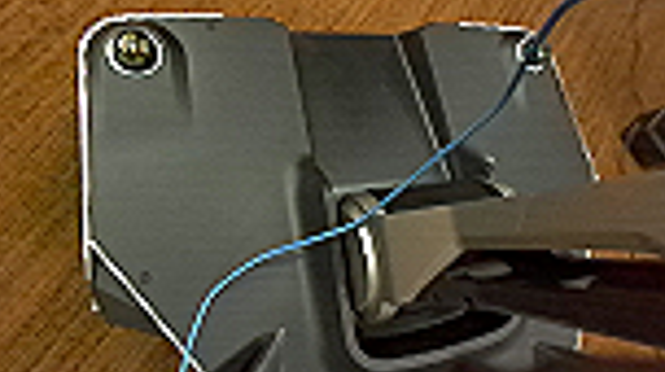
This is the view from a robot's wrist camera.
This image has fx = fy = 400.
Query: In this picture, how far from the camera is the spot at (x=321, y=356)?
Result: Approx. 38.6 centimetres
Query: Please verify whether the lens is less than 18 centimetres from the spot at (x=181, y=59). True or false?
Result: False
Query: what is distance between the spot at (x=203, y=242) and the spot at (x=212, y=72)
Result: Approx. 19.0 centimetres
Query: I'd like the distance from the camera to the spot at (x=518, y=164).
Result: Approx. 54.2 centimetres
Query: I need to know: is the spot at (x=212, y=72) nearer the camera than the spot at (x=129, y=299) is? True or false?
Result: False
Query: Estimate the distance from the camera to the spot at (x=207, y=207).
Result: Approx. 40.3 centimetres
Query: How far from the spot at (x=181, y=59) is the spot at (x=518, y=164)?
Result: Approx. 44.8 centimetres
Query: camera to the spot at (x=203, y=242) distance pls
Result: Approx. 39.3 centimetres
